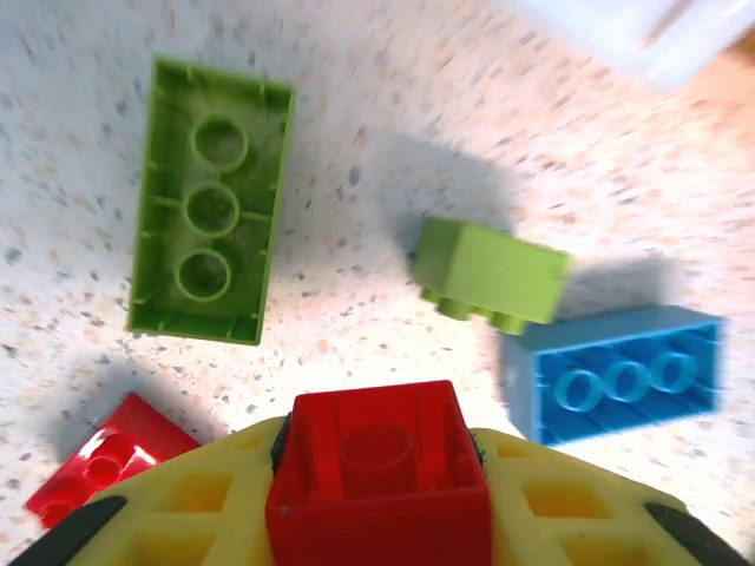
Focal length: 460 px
[INFO] width across the blue brick at (x=615, y=372): 3.7 centimeters
[INFO] measured distance the blue brick at (x=615, y=372) to the small red studded plastic brick at (x=137, y=439): 13.8 centimeters
[INFO] the blue brick at (x=615, y=372) len: 6.5 centimeters
[INFO] closer to viewer the lime green brick at (x=473, y=270) vs the blue brick at (x=615, y=372): the lime green brick
